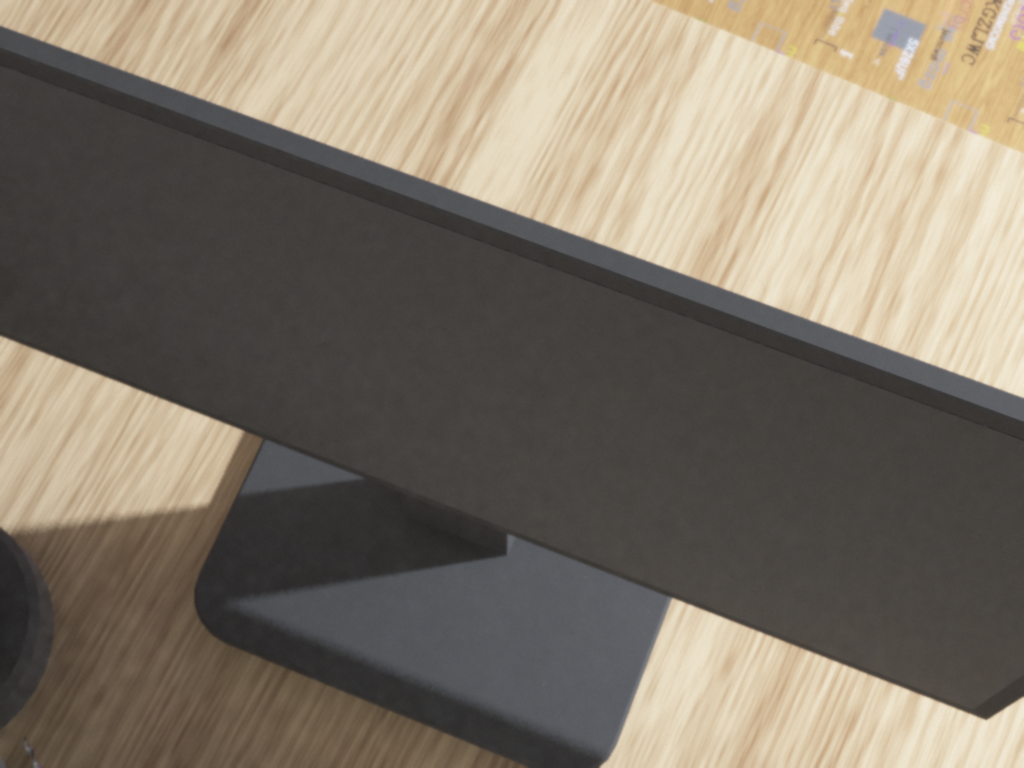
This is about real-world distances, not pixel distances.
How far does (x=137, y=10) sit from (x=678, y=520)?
1.614 ft

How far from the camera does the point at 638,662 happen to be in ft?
2.73

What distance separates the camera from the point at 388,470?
754 millimetres

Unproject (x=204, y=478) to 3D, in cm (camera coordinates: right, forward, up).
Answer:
(-15.6, 87.6, -4.8)

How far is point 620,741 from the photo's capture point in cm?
83.0

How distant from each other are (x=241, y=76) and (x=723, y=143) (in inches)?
10.53

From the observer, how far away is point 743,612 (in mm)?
738

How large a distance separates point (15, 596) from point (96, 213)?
0.29 meters

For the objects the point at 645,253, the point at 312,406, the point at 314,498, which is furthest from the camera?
the point at 645,253

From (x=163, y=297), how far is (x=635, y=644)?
1.012ft

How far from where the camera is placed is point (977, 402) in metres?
0.46

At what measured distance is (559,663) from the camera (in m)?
0.83

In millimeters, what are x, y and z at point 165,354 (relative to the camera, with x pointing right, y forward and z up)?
(-145, 724, 12)

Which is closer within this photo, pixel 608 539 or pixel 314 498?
pixel 608 539

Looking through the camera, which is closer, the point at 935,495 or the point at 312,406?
the point at 935,495

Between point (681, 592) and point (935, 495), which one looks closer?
point (935, 495)

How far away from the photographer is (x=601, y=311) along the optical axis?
0.50 m

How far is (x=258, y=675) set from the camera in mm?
842

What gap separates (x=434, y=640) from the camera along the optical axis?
32.97 inches

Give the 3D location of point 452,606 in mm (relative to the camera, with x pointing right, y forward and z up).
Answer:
(-29, 843, -108)

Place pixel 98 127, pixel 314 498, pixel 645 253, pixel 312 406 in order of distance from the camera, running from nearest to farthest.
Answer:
pixel 98 127 → pixel 312 406 → pixel 314 498 → pixel 645 253

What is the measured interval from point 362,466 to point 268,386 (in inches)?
2.96

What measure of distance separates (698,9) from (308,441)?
1.08 metres
